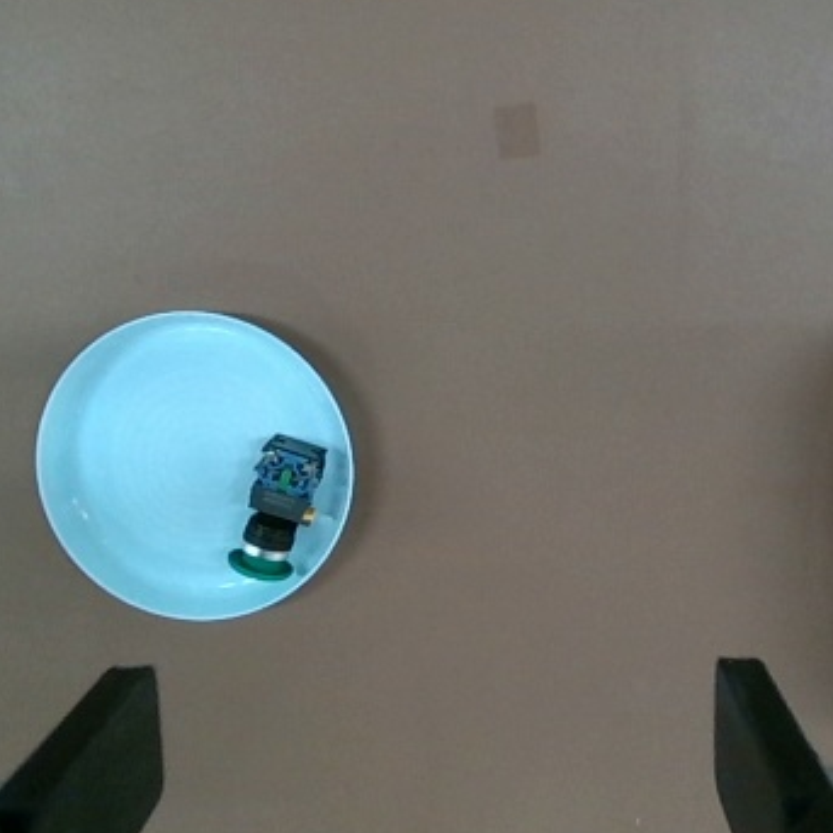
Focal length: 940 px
[request] With the gripper opened to 10 centimeters, will the light blue dish fit between the fingers? Reply YES or NO.
[reply] NO
[request] Where along the depth axis is the light blue dish, counting from the camera? No need to be exact.
[reply] About 56 centimeters
